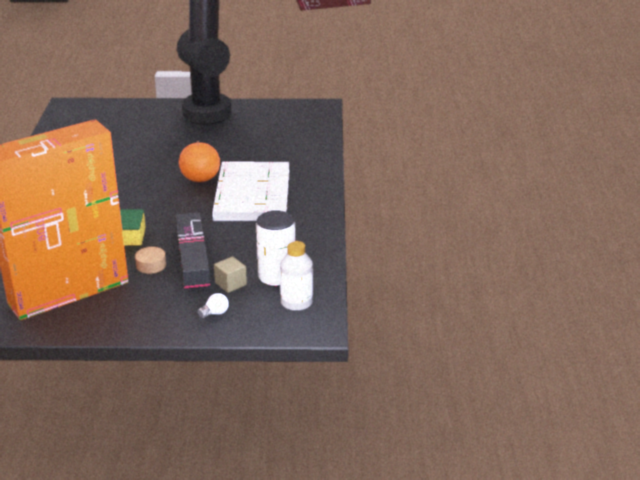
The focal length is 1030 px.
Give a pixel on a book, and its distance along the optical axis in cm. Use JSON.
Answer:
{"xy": [250, 189], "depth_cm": 206.1}

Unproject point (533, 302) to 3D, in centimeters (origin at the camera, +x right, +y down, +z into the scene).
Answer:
(58.7, 17.2, 281.8)

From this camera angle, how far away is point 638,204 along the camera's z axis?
3.271 meters

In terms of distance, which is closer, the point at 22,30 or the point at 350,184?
the point at 350,184

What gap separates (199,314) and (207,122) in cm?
75.3

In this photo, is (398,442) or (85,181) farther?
(398,442)

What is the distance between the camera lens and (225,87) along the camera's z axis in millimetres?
4045

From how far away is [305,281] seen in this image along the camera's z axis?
67.76 inches

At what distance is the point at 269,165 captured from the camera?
214.7 centimetres

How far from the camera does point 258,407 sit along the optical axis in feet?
8.049

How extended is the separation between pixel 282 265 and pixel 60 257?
0.370 metres

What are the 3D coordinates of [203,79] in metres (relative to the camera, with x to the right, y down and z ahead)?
(-0.264, -0.363, 2.320)

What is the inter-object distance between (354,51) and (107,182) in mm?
2803

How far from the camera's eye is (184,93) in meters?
3.334

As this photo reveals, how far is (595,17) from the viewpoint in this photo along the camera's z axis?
471.6 centimetres

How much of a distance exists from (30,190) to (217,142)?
71.0 centimetres

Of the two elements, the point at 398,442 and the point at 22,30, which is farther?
the point at 22,30

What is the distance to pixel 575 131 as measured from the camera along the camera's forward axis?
12.189ft
